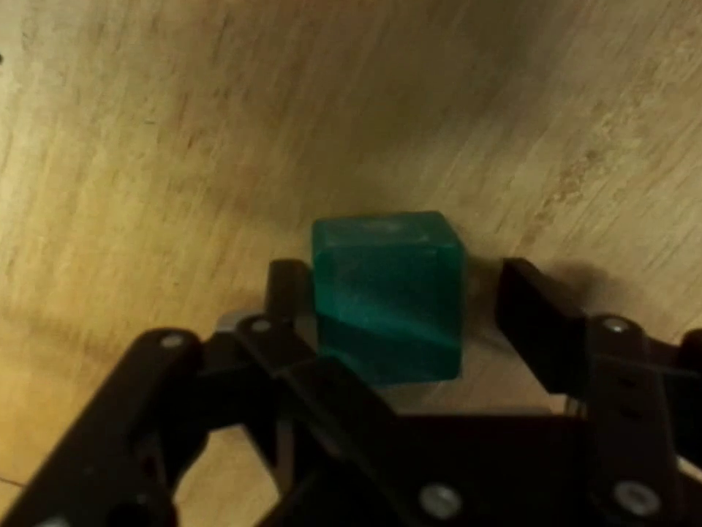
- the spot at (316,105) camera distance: 15.6 centimeters
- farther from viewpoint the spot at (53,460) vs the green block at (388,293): the green block at (388,293)
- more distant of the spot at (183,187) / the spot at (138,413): the spot at (183,187)
